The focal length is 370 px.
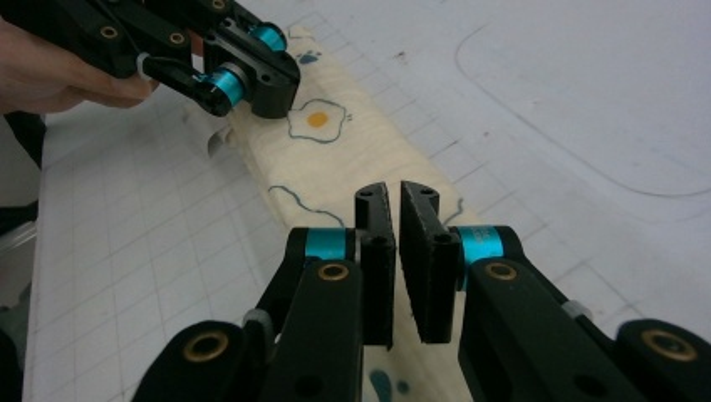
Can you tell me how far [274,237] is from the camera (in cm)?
17.9

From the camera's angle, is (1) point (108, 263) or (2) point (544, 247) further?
(1) point (108, 263)

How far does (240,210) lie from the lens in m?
0.20

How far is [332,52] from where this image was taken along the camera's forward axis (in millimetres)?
248

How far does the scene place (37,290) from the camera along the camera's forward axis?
20.5cm

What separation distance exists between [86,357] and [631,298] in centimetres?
23.2

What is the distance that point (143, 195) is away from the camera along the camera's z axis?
224 millimetres

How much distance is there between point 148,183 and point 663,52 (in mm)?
290

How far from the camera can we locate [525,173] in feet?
0.53

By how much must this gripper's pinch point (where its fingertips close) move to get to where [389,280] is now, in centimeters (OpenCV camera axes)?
(-0.1, 1.1, -3.4)

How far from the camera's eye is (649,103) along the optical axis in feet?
0.53

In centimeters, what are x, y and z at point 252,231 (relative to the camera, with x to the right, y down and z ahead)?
(-5.2, 1.6, 18.5)

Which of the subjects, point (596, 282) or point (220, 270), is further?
point (220, 270)

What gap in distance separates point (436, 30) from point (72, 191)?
0.26 metres

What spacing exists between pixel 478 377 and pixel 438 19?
0.23 metres

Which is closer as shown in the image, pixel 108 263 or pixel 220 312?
pixel 220 312

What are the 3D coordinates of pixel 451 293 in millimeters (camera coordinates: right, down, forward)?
(21, 20, 79)

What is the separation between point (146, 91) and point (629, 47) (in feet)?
0.78

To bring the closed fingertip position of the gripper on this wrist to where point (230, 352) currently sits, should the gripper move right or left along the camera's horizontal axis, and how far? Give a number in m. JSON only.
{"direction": "left", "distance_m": 0.027}

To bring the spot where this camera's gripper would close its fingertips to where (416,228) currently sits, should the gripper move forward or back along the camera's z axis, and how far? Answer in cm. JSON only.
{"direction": "back", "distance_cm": 2.4}

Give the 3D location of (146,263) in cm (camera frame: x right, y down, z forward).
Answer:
(-11.1, 3.4, 19.3)

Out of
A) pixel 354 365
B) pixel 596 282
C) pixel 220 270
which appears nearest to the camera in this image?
pixel 354 365

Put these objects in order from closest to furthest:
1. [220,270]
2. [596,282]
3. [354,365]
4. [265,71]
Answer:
1. [354,365]
2. [596,282]
3. [265,71]
4. [220,270]

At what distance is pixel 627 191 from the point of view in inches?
5.67

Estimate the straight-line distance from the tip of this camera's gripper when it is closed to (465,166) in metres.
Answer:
0.08

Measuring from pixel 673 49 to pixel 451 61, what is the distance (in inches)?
4.09

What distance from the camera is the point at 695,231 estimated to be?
130 millimetres
